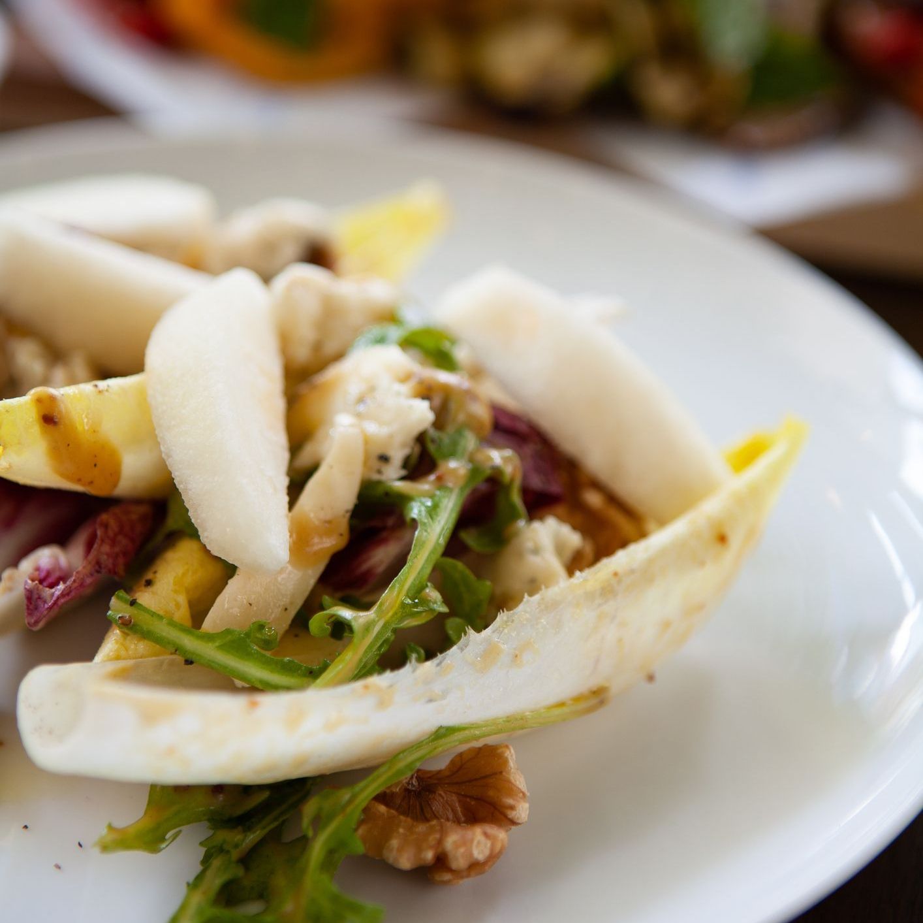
**depth of the green leaf at (426, 547)
[millimeters]**
277mm

**Determine the distance from the walnut half at (448, 816) to the green leaf at (426, 547). [millimeters]**
45mm

